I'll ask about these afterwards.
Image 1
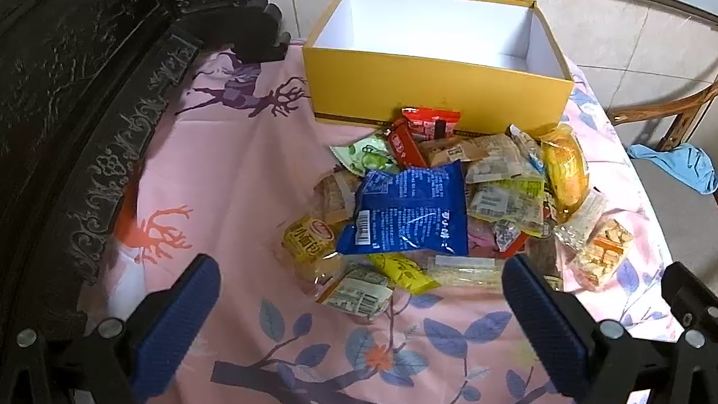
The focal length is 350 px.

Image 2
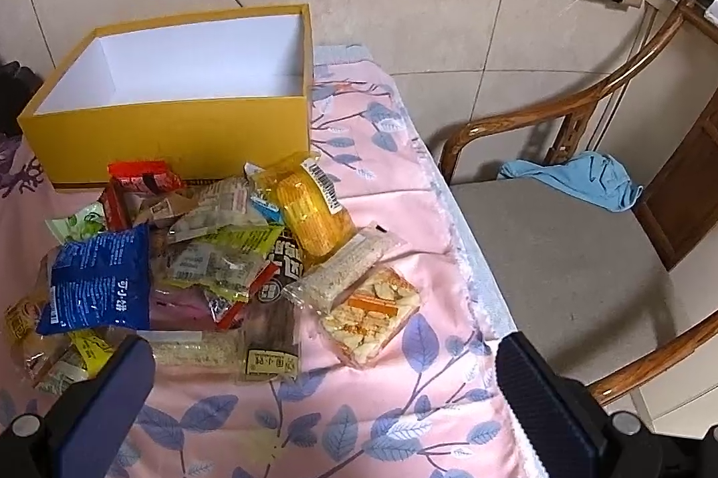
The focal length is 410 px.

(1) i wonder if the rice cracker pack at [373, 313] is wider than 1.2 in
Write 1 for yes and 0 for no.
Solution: 1
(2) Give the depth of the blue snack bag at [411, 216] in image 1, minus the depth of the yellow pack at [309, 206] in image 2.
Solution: -2.2 in
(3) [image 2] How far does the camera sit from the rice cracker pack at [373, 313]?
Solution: 12.5 in
